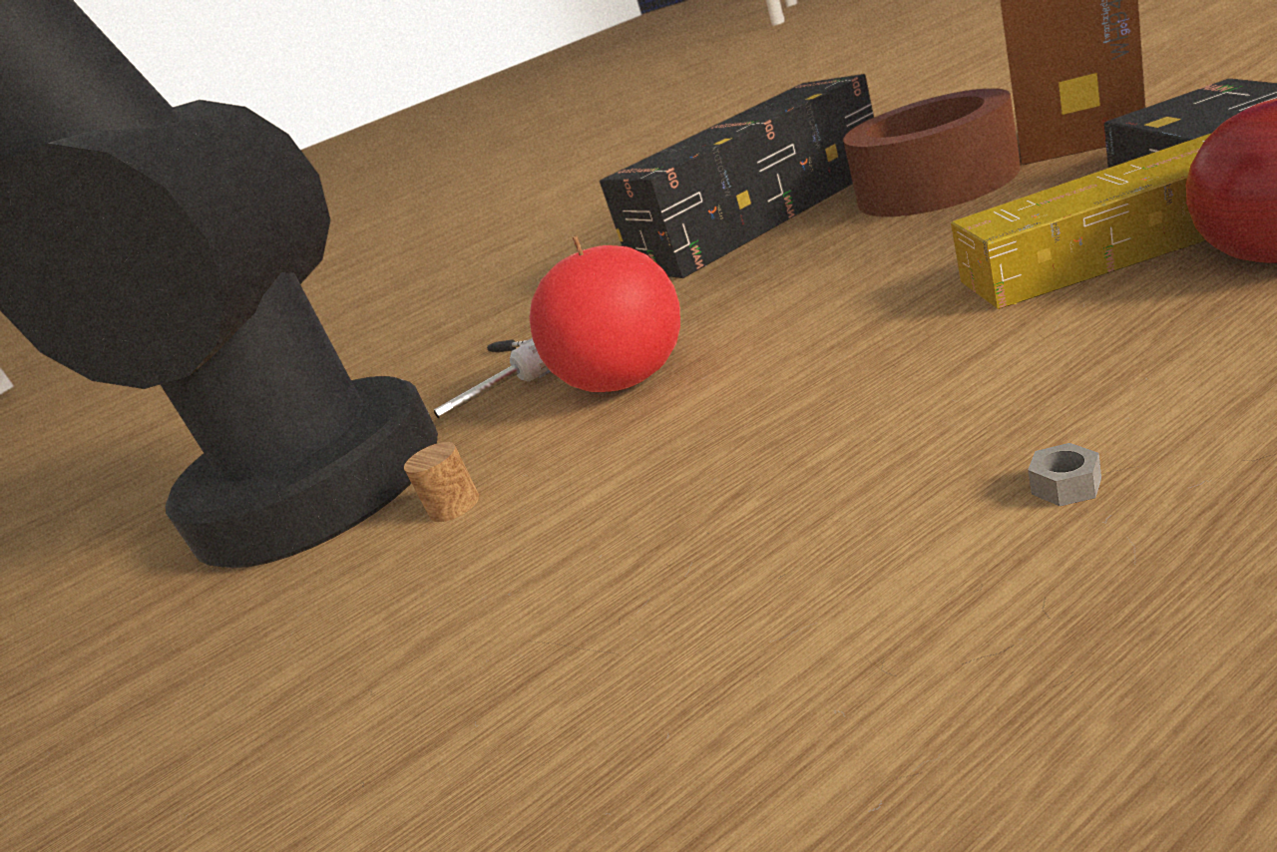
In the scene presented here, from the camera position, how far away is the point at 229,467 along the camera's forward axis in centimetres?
44.4

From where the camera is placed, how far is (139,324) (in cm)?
38.8

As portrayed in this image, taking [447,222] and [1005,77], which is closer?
[1005,77]

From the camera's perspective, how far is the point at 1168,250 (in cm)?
40.8

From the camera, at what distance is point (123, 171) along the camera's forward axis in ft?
1.165

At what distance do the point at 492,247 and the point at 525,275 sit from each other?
0.161m

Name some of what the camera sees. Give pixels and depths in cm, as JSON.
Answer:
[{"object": "plug", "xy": [504, 345], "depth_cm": 59.5}, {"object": "cylinder", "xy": [442, 482], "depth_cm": 40.4}]

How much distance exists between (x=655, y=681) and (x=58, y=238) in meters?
0.313

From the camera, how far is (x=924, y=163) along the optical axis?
551mm

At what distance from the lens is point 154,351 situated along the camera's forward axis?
0.394 meters

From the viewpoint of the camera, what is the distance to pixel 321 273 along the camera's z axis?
3.610 feet

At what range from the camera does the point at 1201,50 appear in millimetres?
683

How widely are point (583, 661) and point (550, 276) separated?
226mm

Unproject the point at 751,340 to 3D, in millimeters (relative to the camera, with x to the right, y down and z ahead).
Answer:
(62, -47, 480)

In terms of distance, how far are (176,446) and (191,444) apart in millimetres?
17

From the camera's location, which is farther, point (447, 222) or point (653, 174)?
point (447, 222)

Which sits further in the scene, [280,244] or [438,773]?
[280,244]

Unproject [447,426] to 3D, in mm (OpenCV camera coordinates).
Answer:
(-112, 0, 516)
